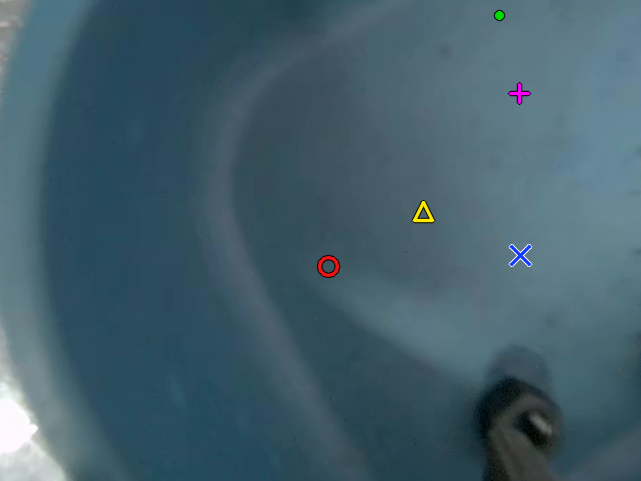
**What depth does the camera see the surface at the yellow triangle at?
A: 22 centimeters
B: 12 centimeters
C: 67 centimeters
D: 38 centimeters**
B

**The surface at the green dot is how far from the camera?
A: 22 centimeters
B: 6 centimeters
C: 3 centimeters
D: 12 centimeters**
D

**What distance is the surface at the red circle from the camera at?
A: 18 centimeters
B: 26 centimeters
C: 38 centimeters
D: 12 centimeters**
D

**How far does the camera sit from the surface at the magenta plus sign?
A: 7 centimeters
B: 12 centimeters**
B

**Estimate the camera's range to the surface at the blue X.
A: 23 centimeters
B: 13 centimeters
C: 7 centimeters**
B

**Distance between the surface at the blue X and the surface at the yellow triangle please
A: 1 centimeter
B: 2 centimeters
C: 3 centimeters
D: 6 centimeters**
C

